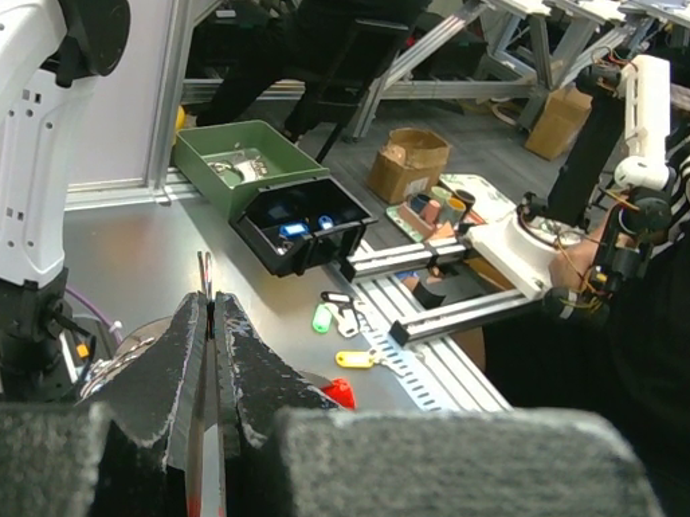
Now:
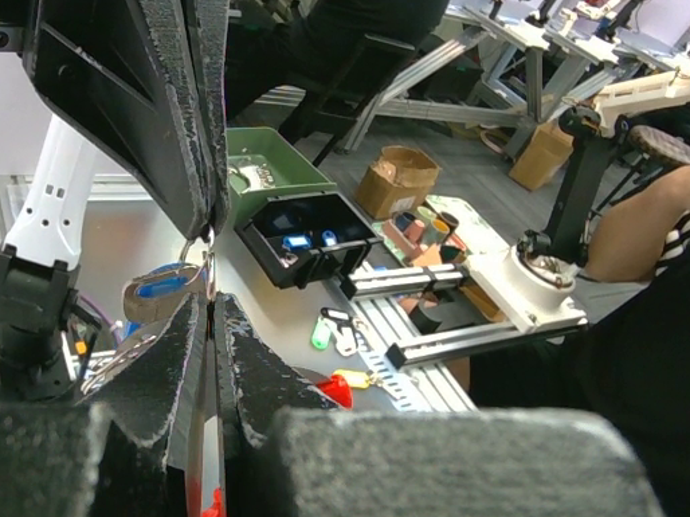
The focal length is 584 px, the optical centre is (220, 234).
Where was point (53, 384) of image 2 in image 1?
[54, 387]
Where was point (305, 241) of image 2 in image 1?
[302, 228]
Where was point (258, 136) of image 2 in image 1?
[249, 130]
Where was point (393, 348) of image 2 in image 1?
[396, 325]
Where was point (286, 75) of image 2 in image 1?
[283, 69]
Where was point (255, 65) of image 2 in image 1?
[253, 62]
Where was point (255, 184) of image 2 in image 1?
[249, 177]
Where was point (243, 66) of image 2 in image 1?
[241, 65]
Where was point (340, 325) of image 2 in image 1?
[341, 308]
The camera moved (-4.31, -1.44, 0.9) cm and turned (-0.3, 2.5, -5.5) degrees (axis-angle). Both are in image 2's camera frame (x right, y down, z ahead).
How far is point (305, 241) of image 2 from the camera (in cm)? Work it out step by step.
Same point in image 1: (302, 228)
Lens distortion: small
With the camera's turn undone = (302, 228) rotated by (0.3, -2.5, 5.5) degrees = (277, 232)
Disparity in x = 277 − 305 = -28 px
Pixels from centre = 277 − 220 = 57 px
Depth = (focal length × move right − pixels from centre × move ahead) ÷ disparity = (584 × (-4.31) − 57 × 0.9) ÷ (-28) = (-2517.04 − 51.3) ÷ (-28) = -2568.34 ÷ (-28) = 91.7 cm
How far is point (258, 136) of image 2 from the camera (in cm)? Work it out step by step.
Same point in image 1: (249, 130)
Lens distortion: small
With the camera's turn undone = (249, 130) rotated by (0.3, -2.5, 5.5) degrees = (234, 129)
Disparity in x = 234 − 258 = -24 px
Pixels from centre = 234 − 220 = 14 px
Depth = (focal length × move right − pixels from centre × move ahead) ÷ disparity = (584 × (-4.31) − 14 × 0.9) ÷ (-24) = (-2517.04 − 12.6) ÷ (-24) = -2529.64 ÷ (-24) = 105.4 cm
